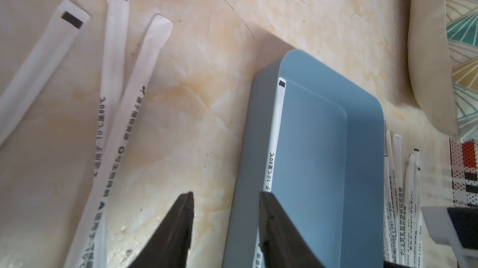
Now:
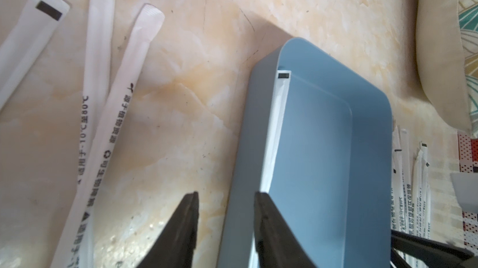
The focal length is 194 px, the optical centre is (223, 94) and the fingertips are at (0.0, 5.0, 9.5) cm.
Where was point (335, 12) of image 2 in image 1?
[330, 22]
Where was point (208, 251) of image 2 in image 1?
[211, 244]
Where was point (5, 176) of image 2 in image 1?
[31, 167]
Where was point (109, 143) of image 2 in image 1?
[123, 140]
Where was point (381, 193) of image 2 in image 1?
[372, 194]
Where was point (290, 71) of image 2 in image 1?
[288, 78]
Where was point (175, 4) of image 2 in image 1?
[182, 14]
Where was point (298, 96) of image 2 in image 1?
[297, 101]
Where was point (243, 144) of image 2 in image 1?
[246, 145]
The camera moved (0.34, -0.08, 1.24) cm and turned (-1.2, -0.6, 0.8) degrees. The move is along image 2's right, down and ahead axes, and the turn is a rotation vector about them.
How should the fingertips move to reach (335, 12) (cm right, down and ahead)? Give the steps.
Match in image 1: (330, 22)
Lens distortion: small
Without the rotation = (330, 22) rotated by (1.2, 0.6, -0.8) degrees = (332, 15)
Disparity in x = 332 - 335 = -3 px, too small to triangulate
Estimated depth ≈ 25.5 cm
Right of the camera ≈ 14.7 cm
Down from the camera ≈ -10.2 cm
From the fingertips = (right, down, depth) - fingertips = (14.7, -10.2, 25.5) - (0.0, 5.0, 9.5) = (14.7, -15.2, 16.0) cm
Between the fingers? no
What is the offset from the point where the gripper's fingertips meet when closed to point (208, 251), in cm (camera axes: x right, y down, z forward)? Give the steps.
Match in image 1: (211, 244)
Lens distortion: small
Without the rotation = (211, 244) rotated by (1.2, 0.6, -0.8) degrees = (215, 238)
Disparity in y = 238 - 251 = -13 px
Pixels from centre = 238 - 94 = 144 px
Depth = (focal length * move down - pixels from centre * move ahead) / disparity = (194 * (-0.08) - 144 * 1.24) / (-13) = (-15.52 - 178.56) / (-13) = -194.08 / (-13) = 14.9 cm
Right of the camera ≈ -1.2 cm
Down from the camera ≈ 11.4 cm
From the fingertips = (right, down, depth) - fingertips = (-1.2, 11.4, 14.9) - (0.0, 5.0, 9.5) = (-1.2, 6.4, 5.4) cm
Between the fingers? no
